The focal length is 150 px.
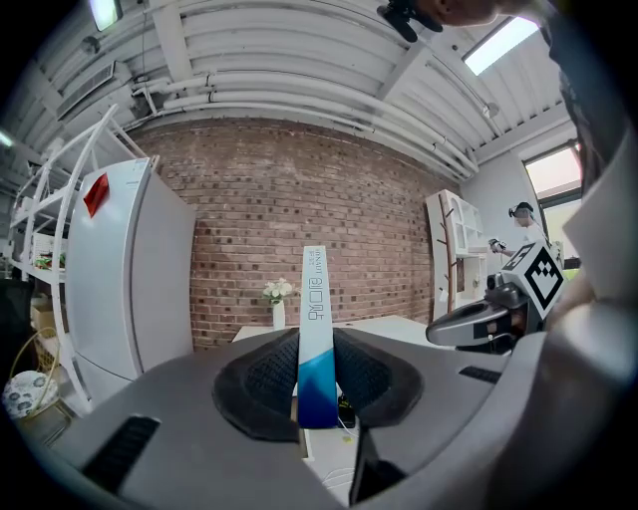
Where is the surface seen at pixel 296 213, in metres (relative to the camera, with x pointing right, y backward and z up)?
(-0.155, -1.084, 0.311)

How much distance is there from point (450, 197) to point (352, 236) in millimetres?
1212

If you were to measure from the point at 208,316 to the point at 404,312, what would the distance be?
1.617m

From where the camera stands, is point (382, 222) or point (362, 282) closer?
point (362, 282)

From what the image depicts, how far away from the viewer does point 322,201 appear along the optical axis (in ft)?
3.788

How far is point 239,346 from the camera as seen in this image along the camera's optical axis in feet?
0.235

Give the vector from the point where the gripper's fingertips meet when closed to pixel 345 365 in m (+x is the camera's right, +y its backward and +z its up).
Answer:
(0.010, 0.027, -0.017)

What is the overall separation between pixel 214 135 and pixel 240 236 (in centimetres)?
100.4

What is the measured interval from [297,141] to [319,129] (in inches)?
12.52

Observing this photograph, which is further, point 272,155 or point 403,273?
point 403,273

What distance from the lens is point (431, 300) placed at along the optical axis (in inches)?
54.97

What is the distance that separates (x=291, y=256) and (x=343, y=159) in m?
1.035

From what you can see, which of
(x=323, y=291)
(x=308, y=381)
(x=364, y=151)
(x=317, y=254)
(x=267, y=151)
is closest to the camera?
(x=308, y=381)

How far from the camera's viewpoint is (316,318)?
105mm

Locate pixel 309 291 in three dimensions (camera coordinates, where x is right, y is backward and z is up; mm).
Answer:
(-6, -117, -29)

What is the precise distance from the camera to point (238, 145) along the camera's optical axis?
1.012 metres

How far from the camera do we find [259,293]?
3.127ft

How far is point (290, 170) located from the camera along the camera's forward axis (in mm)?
1111

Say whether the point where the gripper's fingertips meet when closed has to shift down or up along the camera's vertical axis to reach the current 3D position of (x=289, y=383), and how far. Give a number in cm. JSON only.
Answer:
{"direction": "down", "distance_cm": 3.2}

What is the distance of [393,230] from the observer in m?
1.330

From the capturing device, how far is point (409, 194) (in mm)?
1477

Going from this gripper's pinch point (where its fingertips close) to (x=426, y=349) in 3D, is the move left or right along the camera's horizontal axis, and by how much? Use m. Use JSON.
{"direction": "right", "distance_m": 0.047}

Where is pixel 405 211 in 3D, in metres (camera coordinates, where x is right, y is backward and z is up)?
(0.923, -1.417, 0.463)

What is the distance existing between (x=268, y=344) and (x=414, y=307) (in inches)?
65.02

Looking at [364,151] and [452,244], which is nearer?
[452,244]

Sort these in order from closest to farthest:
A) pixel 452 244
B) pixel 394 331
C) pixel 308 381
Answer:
pixel 308 381
pixel 394 331
pixel 452 244

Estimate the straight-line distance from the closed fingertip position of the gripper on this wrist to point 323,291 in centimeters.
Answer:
2.6
